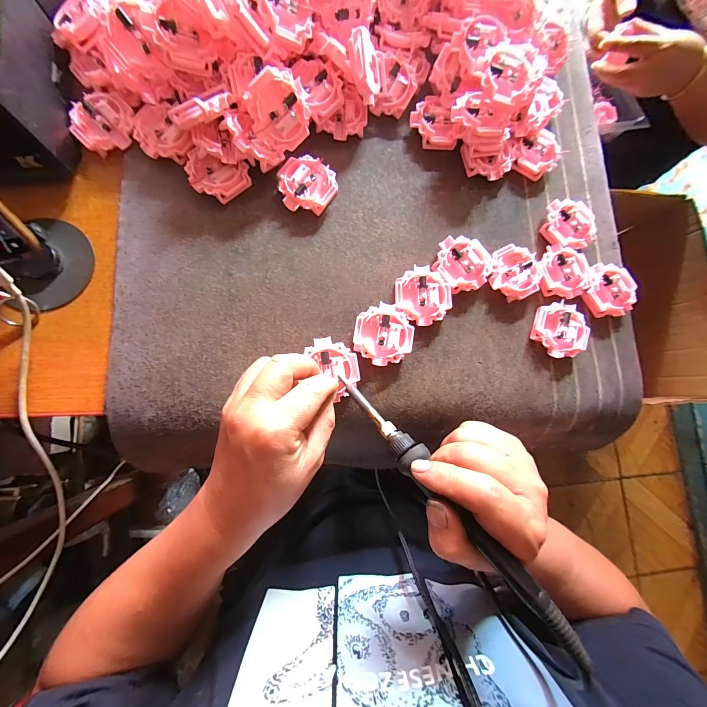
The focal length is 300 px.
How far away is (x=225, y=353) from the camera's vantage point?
0.258m

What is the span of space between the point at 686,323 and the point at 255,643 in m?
0.853

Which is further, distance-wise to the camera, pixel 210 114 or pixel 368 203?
pixel 368 203

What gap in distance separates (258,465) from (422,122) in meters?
0.350

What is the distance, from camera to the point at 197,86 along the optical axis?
27.3 cm

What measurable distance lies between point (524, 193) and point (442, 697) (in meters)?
0.431

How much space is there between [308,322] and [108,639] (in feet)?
0.896

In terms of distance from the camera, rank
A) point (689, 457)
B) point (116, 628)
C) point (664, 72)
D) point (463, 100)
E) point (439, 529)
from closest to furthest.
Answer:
point (439, 529)
point (116, 628)
point (463, 100)
point (664, 72)
point (689, 457)

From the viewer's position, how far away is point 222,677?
20.3 cm

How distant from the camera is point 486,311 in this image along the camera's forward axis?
0.971 ft

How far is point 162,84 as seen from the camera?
0.266m

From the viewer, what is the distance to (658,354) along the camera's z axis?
637mm

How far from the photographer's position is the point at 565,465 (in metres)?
0.997

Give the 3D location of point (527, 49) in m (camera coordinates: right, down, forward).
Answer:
(0.172, -0.299, 0.294)

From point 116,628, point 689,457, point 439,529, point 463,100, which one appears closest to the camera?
point 439,529

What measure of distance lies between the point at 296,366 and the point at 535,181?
1.068 ft

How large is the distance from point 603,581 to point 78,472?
727 millimetres

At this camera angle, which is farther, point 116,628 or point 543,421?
point 543,421

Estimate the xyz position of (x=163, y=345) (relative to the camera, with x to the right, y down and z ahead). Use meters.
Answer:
(-0.161, -0.007, 0.254)

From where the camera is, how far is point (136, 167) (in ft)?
0.908

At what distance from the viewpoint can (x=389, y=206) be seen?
29.8 cm

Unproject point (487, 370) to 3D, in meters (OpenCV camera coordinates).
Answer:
(0.128, 0.016, 0.286)

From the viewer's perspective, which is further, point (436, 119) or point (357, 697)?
point (436, 119)
